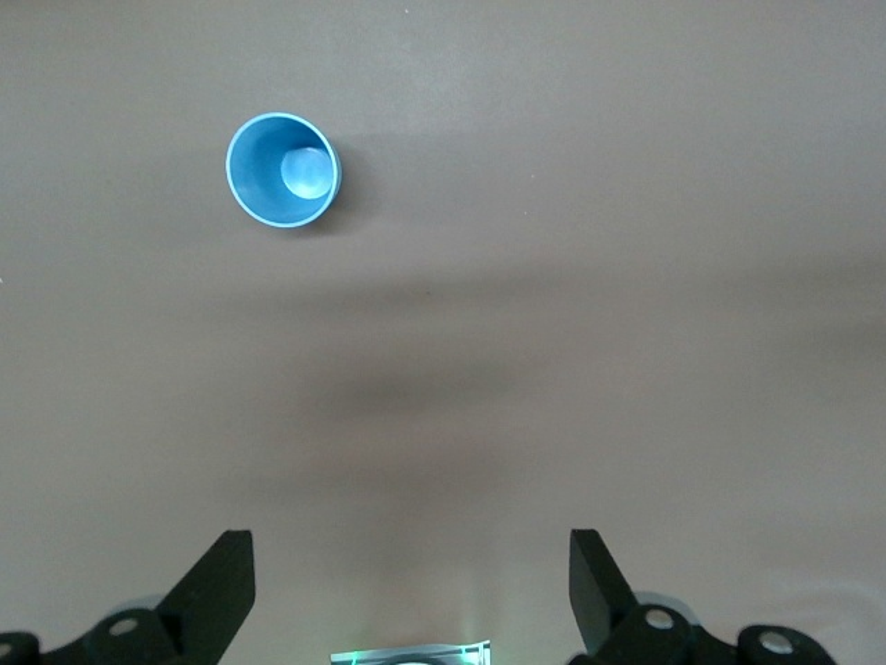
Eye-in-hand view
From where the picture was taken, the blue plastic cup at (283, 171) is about 0.473 m away.
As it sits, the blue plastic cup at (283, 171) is 0.071 m tall.
